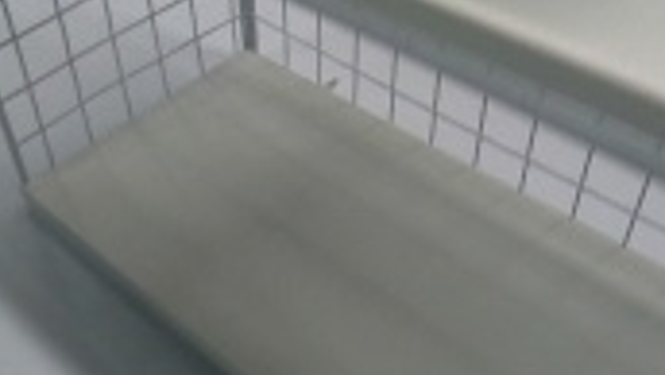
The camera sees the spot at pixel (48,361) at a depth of 34.1 cm.
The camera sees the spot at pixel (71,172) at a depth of 40.5 cm.
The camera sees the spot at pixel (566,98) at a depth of 14.7 cm.
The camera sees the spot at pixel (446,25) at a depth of 15.6 cm.
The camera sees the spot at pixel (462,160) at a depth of 40.4 cm.
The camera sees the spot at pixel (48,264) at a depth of 38.1 cm.
